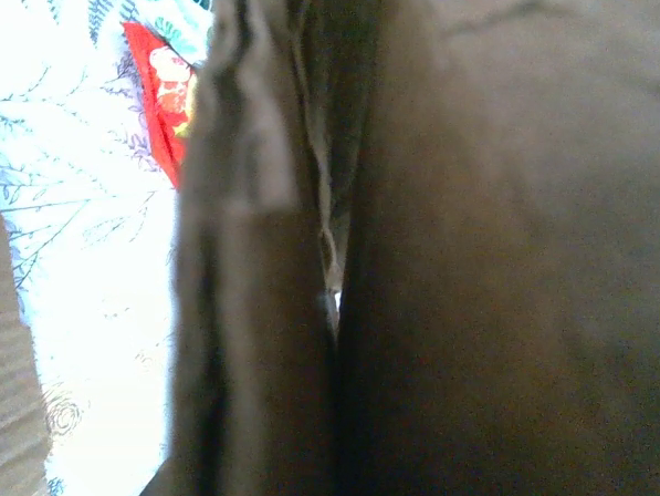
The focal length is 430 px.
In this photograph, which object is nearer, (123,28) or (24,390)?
(24,390)

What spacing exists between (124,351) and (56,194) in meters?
0.083

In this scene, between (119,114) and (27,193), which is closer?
(27,193)

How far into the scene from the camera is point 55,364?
0.188m

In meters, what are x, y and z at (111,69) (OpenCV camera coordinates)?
(-0.113, -0.092, 0.223)

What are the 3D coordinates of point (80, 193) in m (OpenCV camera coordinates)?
(-0.118, -0.026, 0.204)

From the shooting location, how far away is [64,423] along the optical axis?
190 millimetres

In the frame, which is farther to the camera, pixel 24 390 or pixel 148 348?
pixel 148 348

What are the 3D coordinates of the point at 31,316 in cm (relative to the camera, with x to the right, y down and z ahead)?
(-12.6, 2.9, 18.1)

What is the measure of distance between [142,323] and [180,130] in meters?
0.106

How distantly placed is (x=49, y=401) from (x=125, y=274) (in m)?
0.067

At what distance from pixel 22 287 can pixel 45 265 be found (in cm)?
1.3

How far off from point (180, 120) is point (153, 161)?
0.094 feet

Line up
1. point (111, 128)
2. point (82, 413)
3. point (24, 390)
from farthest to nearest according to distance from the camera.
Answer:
point (111, 128) → point (82, 413) → point (24, 390)

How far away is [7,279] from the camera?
0.570 ft

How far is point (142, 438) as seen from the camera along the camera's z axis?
22.4cm

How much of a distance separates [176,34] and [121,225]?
0.328 feet

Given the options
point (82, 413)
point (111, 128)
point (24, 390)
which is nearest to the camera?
point (24, 390)

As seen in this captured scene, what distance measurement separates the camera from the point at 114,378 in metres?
0.213

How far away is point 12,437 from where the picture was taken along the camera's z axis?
0.171 m

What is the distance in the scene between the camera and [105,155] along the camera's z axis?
21.7cm

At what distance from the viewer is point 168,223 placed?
0.250m

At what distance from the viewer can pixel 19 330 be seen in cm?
17.7
